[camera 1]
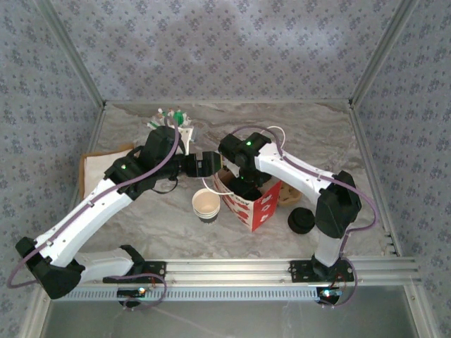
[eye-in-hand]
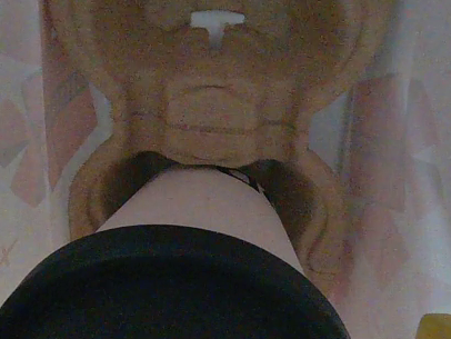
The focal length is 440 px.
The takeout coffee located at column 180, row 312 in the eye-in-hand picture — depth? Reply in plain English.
Maybe 0.077 m.
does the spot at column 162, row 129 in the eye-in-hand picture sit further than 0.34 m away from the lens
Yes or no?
No.
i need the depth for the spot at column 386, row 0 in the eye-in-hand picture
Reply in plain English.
I'd say 0.135 m.
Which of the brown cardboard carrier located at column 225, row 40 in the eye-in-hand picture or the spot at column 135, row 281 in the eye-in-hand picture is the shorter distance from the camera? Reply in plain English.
That's the spot at column 135, row 281 in the eye-in-hand picture.
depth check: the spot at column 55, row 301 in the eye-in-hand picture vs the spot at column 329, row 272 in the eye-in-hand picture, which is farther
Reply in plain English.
Probably the spot at column 329, row 272 in the eye-in-hand picture.
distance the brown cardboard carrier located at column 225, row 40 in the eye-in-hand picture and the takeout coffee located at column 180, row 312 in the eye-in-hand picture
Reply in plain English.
Close to 0.118 m.
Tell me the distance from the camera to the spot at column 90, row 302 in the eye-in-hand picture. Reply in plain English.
Looks like 0.081 m.
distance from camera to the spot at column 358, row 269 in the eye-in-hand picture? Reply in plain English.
That's 0.178 m.
